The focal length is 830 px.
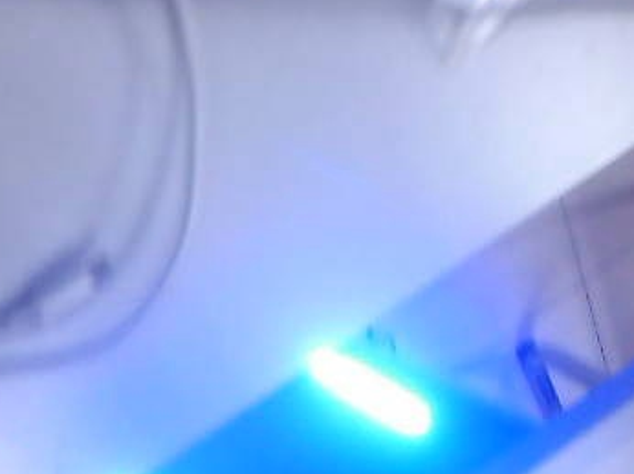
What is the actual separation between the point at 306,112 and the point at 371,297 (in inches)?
3.01

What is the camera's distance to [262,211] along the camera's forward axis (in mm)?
280

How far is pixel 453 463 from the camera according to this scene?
414mm

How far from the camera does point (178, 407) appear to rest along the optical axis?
0.286 m

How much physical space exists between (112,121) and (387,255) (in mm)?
114

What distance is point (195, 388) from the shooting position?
28.6cm

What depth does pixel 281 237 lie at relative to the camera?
287 mm

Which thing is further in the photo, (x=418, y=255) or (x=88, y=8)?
(x=418, y=255)

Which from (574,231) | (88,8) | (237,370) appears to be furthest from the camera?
(574,231)

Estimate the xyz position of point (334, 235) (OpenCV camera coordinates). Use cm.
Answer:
(0.6, -0.1, 29.7)

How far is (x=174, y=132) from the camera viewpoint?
259 millimetres

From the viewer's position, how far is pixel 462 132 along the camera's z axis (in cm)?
31.2

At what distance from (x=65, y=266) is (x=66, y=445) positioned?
6.1 centimetres

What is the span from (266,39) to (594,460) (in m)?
0.262

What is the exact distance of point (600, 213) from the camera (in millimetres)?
1320

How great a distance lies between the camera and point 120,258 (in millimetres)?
261

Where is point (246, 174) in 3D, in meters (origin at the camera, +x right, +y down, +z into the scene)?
(-0.023, -0.020, 0.274)

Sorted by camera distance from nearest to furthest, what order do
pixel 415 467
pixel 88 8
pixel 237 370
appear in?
1. pixel 88 8
2. pixel 237 370
3. pixel 415 467

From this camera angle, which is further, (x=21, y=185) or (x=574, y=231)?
(x=574, y=231)

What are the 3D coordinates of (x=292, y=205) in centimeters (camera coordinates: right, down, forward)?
(-0.8, -1.1, 28.5)

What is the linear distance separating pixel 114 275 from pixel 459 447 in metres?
0.235

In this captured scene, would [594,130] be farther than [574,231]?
No

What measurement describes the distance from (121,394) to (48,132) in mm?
89
